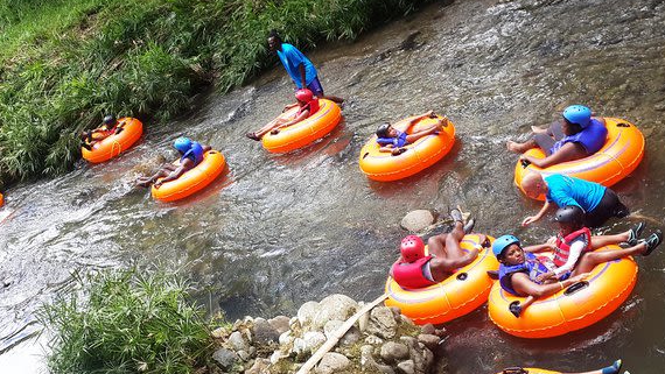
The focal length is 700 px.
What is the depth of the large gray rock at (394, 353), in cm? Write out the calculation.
Endpoints: (379, 352), (409, 352)
Real size ~ 23.9 cm
Size in pixels = 409 - 379 = 30 px
Depth = focal length * real size / size in pixels = 700 * 23.9 / 30 = 557.7 cm
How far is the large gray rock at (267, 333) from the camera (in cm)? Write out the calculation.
Endpoints: (250, 332), (279, 332)
Real size ~ 26.3 cm
Size in pixels = 279 - 250 = 29 px
Depth = focal length * real size / size in pixels = 700 * 26.3 / 29 = 634.8 cm
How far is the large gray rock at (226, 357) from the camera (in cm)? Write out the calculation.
Endpoints: (212, 358), (237, 358)
Real size ~ 22.4 cm
Size in pixels = 237 - 212 = 25 px
Depth = focal length * real size / size in pixels = 700 * 22.4 / 25 = 627.2 cm
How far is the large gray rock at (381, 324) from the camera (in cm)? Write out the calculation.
Endpoints: (384, 306), (384, 339)
Real size ~ 27.9 cm
Size in pixels = 339 - 306 = 33 px
Depth = focal length * real size / size in pixels = 700 * 27.9 / 33 = 591.8 cm
